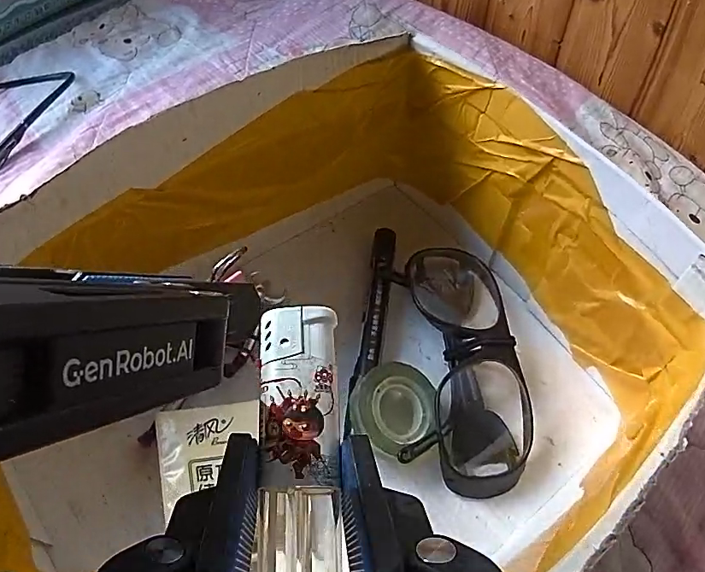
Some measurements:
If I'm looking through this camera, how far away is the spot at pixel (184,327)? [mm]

Maybe 85 millimetres.

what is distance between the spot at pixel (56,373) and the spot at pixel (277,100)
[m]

Looks like 0.215 metres.

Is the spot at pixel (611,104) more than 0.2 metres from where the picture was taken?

Yes

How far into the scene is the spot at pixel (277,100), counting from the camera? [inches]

The depth is 9.7 inches.

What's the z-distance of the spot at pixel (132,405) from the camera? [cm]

I'd estimate 7.3 centimetres.

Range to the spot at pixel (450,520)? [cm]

It's about 23.4 centimetres away.

